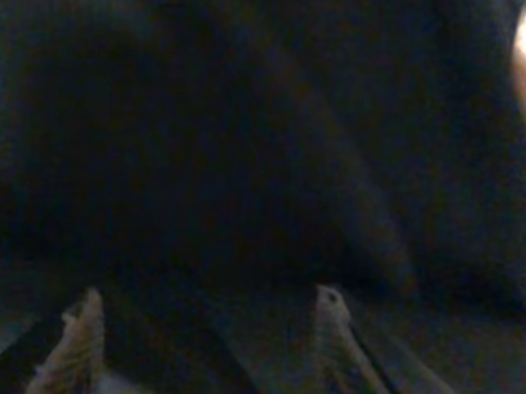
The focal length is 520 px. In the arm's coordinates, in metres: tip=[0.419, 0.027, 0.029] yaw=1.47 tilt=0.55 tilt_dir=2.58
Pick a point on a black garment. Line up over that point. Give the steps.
Black garment: at (85, 67)
Spot straight below the gripper: (170, 282)
Offset right in the picture: about -0.022 m
Offset up in the picture: about 0.054 m
Picture right, in the arm's axes = (cos(yaw), sin(yaw)) = (cos(1.47), sin(1.47)) = (0.101, 0.995)
Picture up, in the arm's axes = (-sin(yaw), cos(yaw)) = (-0.995, 0.101)
Move = offset right * picture right + offset up * picture up = -0.022 * (0.101, 0.995) + 0.054 * (-0.995, 0.101) = (-0.056, -0.016) m
Goal = tip + move = (0.419, 0.027) + (-0.056, -0.016) = (0.363, 0.011) m
Length of the move = sqrt((-0.056)^2 + (-0.016)^2) = 0.058 m
Lined up before moving (within 0.02 m)? 0.058 >= 0.02, so no
